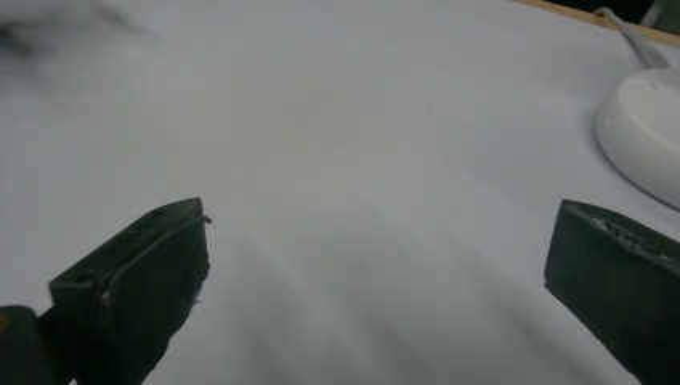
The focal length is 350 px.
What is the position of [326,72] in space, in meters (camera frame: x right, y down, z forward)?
(-0.010, -0.095, 0.273)

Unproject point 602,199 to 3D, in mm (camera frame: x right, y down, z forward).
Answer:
(141, 3, 185)

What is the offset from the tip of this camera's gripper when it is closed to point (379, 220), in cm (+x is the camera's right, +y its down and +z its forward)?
(1.1, 0.5, 6.2)

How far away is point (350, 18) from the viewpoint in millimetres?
347

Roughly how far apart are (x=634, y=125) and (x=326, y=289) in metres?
0.18

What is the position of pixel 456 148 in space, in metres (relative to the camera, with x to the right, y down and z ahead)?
(0.072, -0.028, 0.212)

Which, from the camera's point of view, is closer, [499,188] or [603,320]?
[603,320]

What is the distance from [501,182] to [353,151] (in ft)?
0.28

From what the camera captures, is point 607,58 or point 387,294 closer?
point 387,294

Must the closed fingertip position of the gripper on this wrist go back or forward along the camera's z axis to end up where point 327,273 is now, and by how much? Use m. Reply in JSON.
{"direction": "forward", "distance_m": 0.042}

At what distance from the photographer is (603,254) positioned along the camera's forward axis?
0.233ft

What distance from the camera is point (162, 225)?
72mm

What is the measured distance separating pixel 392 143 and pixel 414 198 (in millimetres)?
45

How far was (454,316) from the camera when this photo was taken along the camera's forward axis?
5.56 inches

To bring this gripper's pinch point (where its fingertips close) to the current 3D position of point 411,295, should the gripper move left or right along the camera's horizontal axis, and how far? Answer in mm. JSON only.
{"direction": "right", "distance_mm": 22}

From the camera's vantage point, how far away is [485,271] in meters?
0.15

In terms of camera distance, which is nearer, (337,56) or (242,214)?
(242,214)

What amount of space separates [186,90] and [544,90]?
26.6cm

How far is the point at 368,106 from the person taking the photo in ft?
0.79

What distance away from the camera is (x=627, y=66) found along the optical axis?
28.5 cm

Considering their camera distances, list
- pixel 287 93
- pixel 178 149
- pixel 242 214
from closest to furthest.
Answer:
1. pixel 242 214
2. pixel 178 149
3. pixel 287 93

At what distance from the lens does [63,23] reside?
0.33 m

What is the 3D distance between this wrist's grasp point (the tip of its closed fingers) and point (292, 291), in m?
0.06

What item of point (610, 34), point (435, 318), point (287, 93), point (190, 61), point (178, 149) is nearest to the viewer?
point (435, 318)

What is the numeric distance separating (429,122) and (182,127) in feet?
0.53

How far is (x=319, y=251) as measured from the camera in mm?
162

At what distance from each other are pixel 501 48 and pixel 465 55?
0.119 ft
